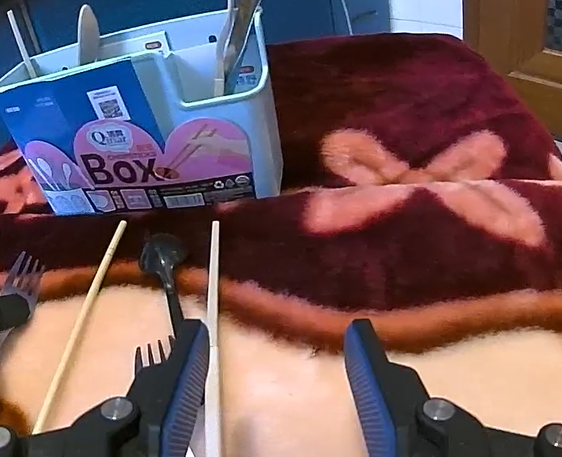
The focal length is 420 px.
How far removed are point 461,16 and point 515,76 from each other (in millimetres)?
285

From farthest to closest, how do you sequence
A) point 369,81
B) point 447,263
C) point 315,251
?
point 369,81
point 315,251
point 447,263

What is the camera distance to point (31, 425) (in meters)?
0.16

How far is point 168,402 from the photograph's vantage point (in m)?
0.08

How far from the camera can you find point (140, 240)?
0.830 feet

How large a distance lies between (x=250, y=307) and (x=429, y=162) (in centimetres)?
17.4

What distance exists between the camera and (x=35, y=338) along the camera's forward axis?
0.664ft

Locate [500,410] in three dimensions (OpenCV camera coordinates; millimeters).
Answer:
(86, 71, 137)

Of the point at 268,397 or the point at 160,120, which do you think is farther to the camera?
the point at 160,120

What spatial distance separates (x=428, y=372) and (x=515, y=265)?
0.08 meters

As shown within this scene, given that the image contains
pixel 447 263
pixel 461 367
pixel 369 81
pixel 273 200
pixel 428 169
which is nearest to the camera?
pixel 461 367

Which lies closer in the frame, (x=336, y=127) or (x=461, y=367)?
(x=461, y=367)

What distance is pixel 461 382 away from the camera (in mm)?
151

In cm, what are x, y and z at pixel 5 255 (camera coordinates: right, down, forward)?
(-20.4, 2.1, 26.2)

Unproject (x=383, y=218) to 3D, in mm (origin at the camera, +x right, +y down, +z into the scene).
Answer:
(58, -6, 231)

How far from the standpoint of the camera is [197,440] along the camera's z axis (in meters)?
0.15

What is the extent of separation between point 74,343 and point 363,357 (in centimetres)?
16.3

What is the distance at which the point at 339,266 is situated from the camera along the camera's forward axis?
212mm

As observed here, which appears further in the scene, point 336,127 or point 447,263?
point 336,127

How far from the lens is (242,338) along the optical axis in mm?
188

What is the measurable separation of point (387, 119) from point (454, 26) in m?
1.28

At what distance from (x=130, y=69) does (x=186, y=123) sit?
0.05 metres

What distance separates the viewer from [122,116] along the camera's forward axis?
0.22 metres
